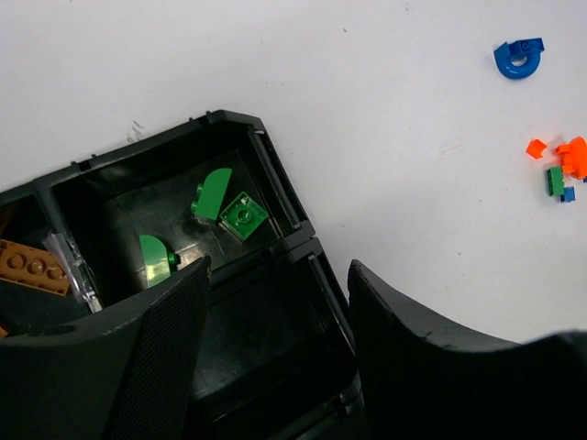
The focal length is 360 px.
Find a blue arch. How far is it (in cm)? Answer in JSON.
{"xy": [518, 58], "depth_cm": 40.8}
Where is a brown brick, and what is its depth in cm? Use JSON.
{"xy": [32, 266], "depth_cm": 30.1}
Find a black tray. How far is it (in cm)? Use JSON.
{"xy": [275, 183], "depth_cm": 31.3}
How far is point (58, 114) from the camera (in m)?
0.327
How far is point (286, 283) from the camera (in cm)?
34.1
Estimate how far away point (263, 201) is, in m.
0.344
